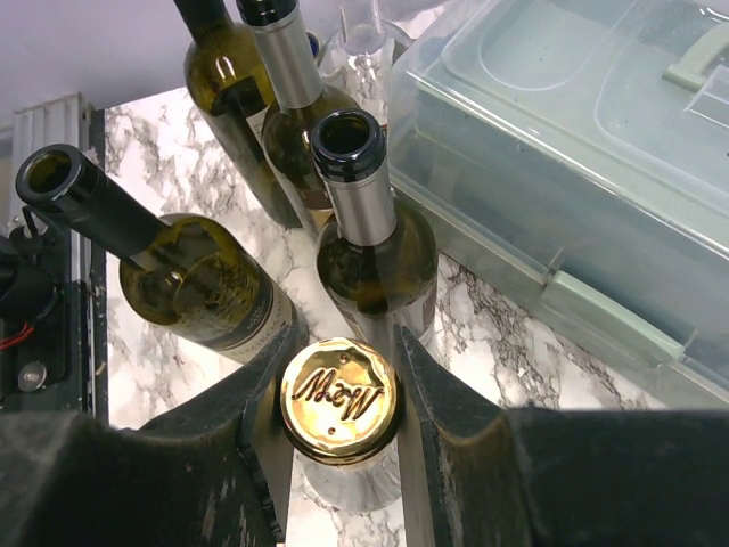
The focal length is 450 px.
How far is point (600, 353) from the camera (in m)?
0.376
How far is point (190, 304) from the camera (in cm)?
26.1
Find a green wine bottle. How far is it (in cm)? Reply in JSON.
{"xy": [378, 253], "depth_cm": 22.9}
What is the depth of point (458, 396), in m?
0.086
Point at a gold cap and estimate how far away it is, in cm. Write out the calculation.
Location: (340, 399)
Edges: (339, 337), (339, 464)
Size in pixels = 464 − 337 = 127 px
Physical size ≈ 2.9 cm
Distance from the camera = focal length × physical size ÷ size in pixels = 450 × 2.9 ÷ 127 = 10.3 cm
